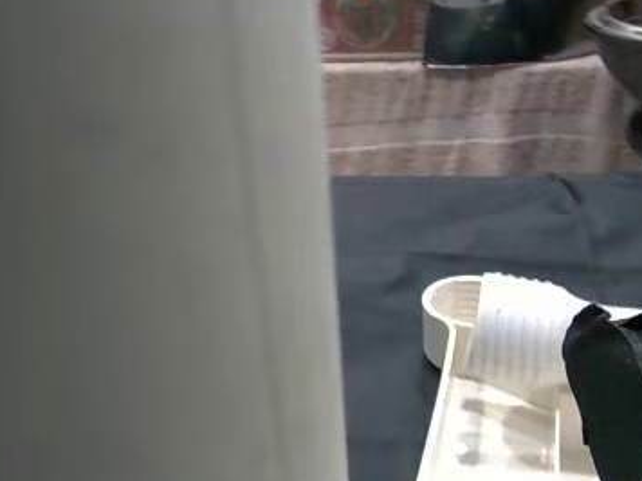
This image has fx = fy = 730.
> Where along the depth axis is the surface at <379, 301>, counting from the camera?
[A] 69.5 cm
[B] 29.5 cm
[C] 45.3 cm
[C] 45.3 cm
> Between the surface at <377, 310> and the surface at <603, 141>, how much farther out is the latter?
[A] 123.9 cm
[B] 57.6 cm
[B] 57.6 cm
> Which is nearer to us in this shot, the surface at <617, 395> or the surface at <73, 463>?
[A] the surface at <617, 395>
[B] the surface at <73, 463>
[B] the surface at <73, 463>
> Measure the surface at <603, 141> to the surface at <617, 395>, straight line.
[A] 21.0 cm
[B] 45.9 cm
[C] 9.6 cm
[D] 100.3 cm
[D] 100.3 cm
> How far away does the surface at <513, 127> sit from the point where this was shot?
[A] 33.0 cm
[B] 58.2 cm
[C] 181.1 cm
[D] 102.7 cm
[D] 102.7 cm
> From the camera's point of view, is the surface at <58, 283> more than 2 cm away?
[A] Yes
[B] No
[A] Yes
